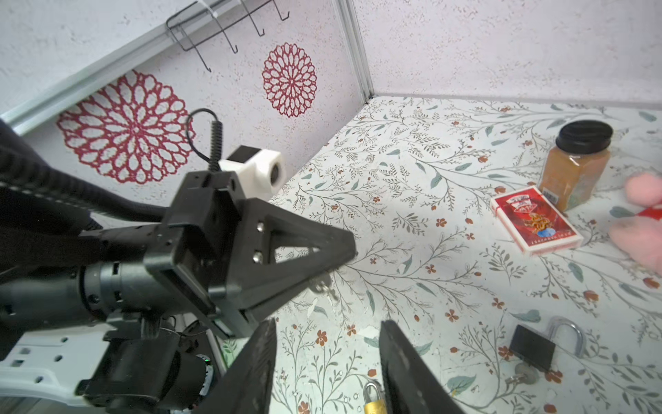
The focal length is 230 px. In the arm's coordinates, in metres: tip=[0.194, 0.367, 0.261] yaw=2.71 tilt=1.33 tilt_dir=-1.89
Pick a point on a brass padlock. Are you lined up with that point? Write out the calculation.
Brass padlock: at (372, 401)
Spot straight below the gripper: below the picture
Offset right in the picture ≈ -0.053 m
Offset up in the picture ≈ 0.017 m
Picture right, in the arm's axes = (cos(yaw), sin(yaw)) = (cos(2.71), sin(2.71)) = (-0.908, 0.418)
Picture up, in the arm's axes = (-sin(yaw), cos(yaw)) = (-0.418, -0.908)
Move = offset right × picture right + offset up × picture up = -0.053 × (-0.908, 0.418) + 0.017 × (-0.418, -0.908) = (0.041, -0.038) m
New position = tip + move = (0.194, 0.367) + (0.041, -0.038) = (0.235, 0.329) m
Length of the move = √(0.041² + (-0.038)²) = 0.056 m
Lined up (within 0.02 m)? 0.056 ≥ 0.02, so no
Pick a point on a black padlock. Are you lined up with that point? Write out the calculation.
Black padlock: at (532, 347)
Spot straight below the gripper: below the picture
Offset right in the picture ≈ 0.123 m
Offset up in the picture ≈ 0.044 m
Picture right, in the arm's axes = (cos(yaw), sin(yaw)) = (cos(2.71), sin(2.71)) = (-0.908, 0.418)
Picture up, in the arm's axes = (-sin(yaw), cos(yaw)) = (-0.418, -0.908)
Move = offset right × picture right + offset up × picture up = 0.123 × (-0.908, 0.418) + 0.044 × (-0.418, -0.908) = (-0.130, 0.011) m
New position = tip + move = (0.194, 0.367) + (-0.130, 0.011) = (0.064, 0.378) m
Length of the move = √((-0.130)² + 0.011²) = 0.130 m
Lined up (within 0.02 m)? 0.130 ≥ 0.02, so no
